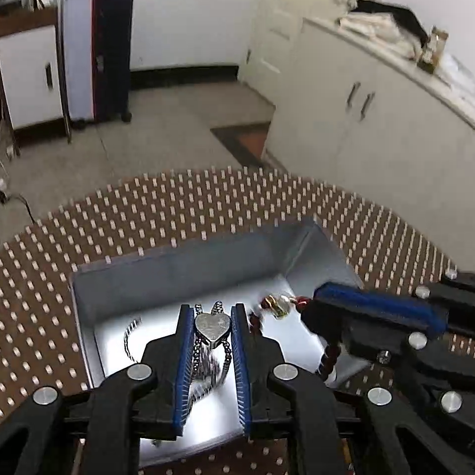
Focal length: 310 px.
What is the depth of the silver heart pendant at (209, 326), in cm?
12.2
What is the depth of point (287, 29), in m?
1.59
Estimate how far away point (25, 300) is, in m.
0.18
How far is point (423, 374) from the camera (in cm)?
7.3
